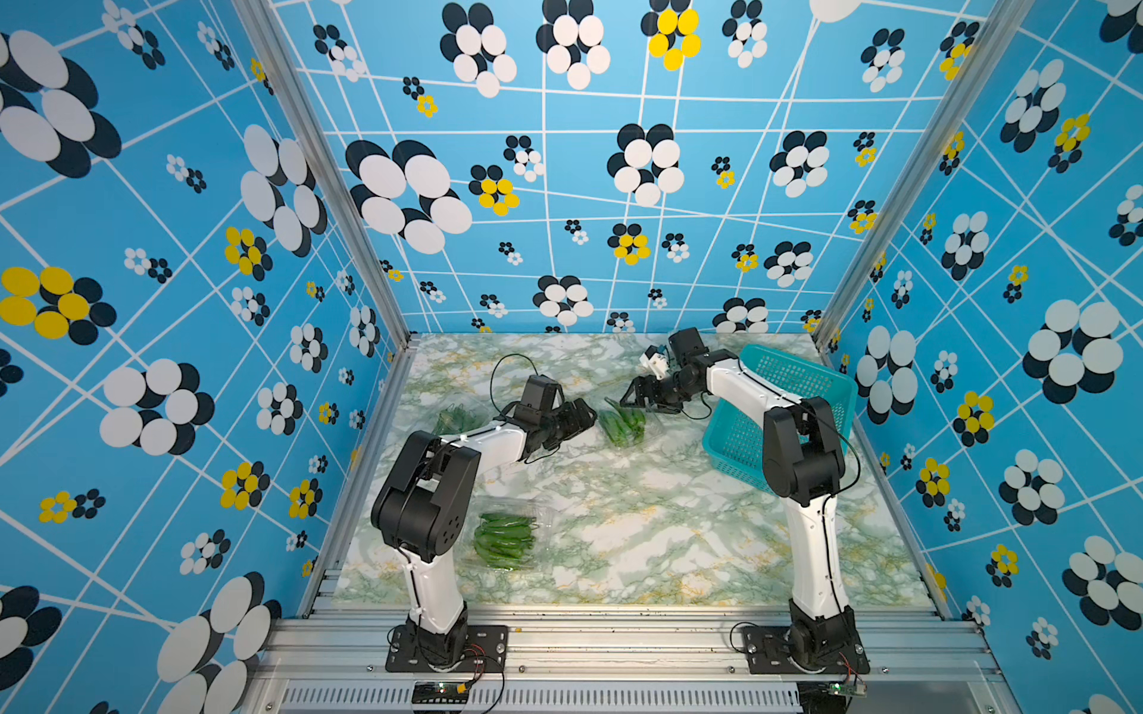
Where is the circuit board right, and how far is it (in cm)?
(813, 695), 71.3 cm
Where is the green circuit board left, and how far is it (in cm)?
(422, 690), 73.2 cm
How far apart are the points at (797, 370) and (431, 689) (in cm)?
98.3
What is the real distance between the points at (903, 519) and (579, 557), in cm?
70.5
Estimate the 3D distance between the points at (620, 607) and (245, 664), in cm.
62.5
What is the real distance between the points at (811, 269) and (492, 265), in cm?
80.0
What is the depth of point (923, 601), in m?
0.803
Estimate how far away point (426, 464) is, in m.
0.561
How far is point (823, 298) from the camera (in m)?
1.169
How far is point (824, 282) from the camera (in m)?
1.127
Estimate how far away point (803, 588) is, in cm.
65.5
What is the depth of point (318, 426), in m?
0.894
